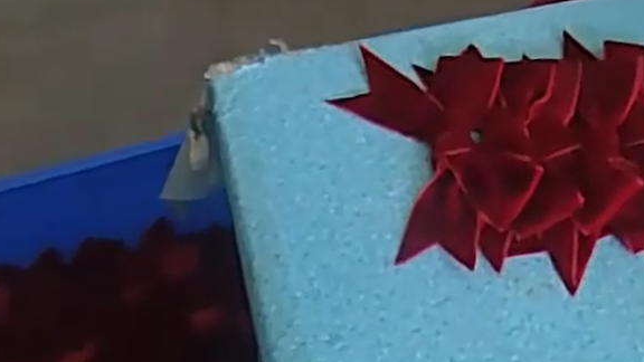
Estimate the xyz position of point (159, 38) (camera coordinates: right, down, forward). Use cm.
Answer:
(-29.4, -26.1, 162.3)

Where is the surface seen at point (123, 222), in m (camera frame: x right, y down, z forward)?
(-0.260, 0.055, 1.196)

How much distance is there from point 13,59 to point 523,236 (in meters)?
1.350

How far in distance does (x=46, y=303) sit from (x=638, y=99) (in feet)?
2.960

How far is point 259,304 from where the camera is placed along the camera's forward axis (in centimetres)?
43.9

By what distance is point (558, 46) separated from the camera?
52.3cm

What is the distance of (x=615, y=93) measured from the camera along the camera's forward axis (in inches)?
18.67

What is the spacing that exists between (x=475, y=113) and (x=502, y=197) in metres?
0.056

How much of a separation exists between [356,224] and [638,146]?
0.164 metres

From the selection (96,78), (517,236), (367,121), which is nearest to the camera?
(517,236)

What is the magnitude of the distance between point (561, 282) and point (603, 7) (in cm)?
19.8

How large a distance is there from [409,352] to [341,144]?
128mm

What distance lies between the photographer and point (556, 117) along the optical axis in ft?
1.568

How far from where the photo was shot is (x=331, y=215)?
463 millimetres

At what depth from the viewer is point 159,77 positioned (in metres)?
1.570

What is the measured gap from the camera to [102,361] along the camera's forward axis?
112.9 cm

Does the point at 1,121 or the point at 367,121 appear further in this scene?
the point at 1,121

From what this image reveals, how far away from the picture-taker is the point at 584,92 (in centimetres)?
48.7

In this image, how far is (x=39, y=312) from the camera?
46.14 inches

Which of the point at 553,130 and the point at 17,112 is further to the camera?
the point at 17,112

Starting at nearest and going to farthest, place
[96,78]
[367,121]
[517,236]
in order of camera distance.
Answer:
[517,236]
[367,121]
[96,78]

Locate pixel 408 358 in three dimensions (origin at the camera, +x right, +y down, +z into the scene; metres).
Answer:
(0.042, 0.085, 0.419)

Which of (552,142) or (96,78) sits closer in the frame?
(552,142)
